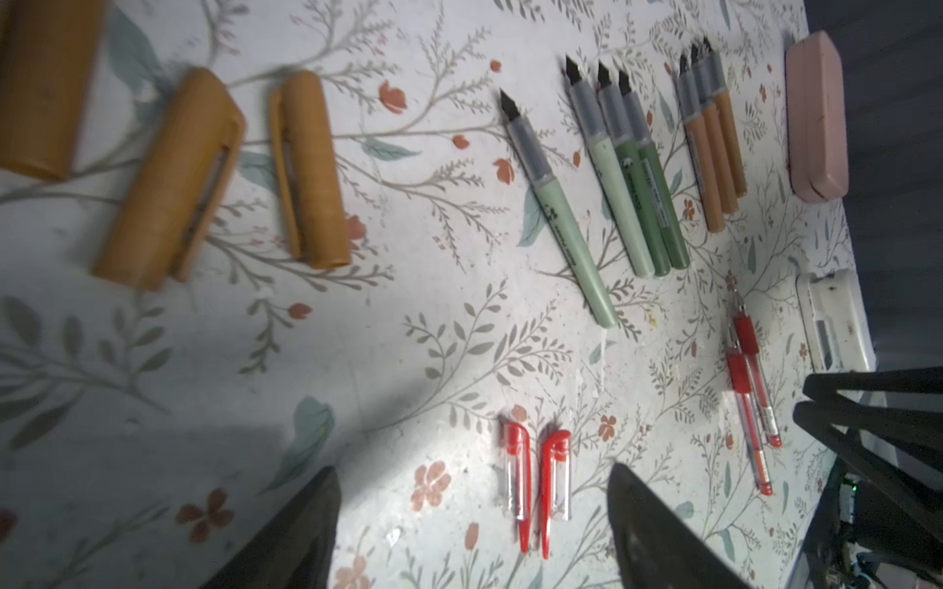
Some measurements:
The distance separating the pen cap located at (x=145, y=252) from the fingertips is 10 cm.
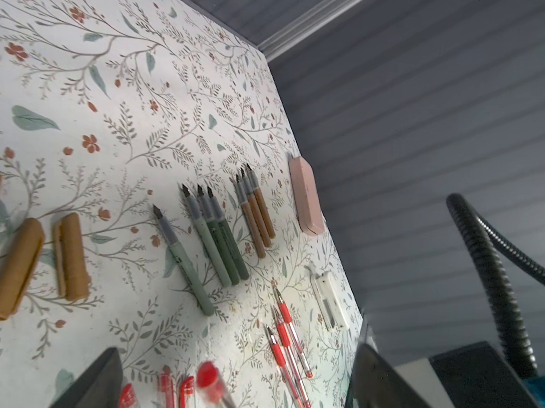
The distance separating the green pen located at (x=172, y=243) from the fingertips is 21 cm.
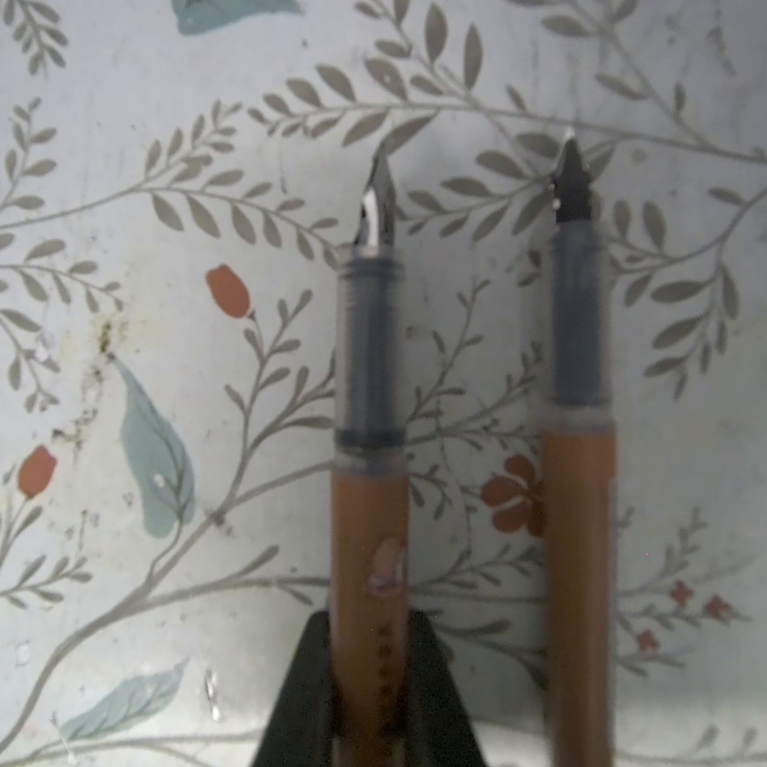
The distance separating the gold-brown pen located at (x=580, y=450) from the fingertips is 5 cm.
